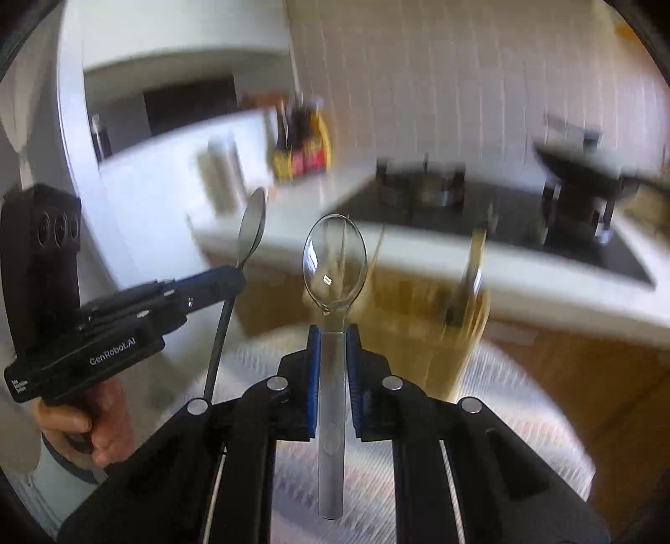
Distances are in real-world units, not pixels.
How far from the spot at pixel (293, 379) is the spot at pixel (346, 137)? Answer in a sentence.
That's roughly 956 mm.
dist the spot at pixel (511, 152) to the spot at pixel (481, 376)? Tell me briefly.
Around 713 mm.
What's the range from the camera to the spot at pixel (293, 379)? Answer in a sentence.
It's roughly 83 mm from the lens.
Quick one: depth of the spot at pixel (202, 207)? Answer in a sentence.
Its depth is about 610 mm.
